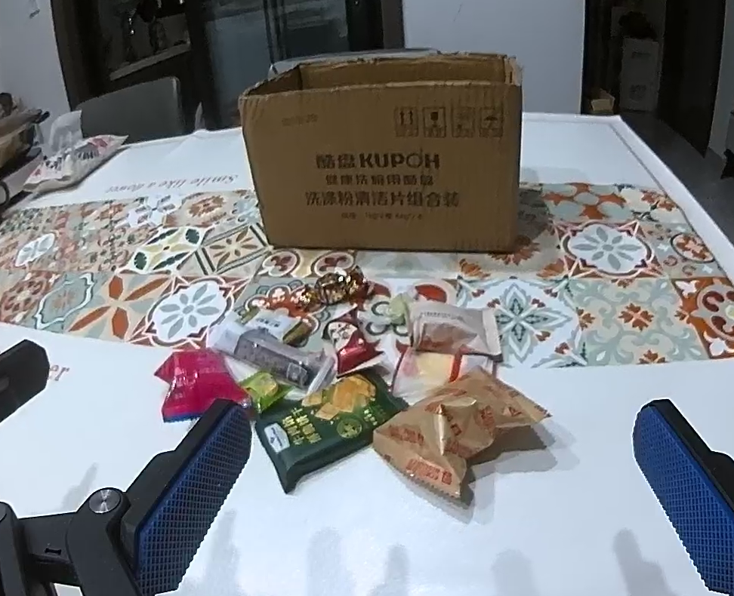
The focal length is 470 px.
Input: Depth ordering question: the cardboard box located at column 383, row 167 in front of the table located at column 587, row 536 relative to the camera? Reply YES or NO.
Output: NO
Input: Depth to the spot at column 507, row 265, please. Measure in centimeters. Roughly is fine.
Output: roughly 38 centimeters
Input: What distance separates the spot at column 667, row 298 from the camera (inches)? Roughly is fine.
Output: roughly 12 inches
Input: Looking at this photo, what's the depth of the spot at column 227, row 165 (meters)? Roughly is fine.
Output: roughly 0.68 meters
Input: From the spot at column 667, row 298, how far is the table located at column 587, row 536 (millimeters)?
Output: roughly 214 millimeters
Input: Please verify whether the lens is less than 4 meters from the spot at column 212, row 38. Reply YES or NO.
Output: YES
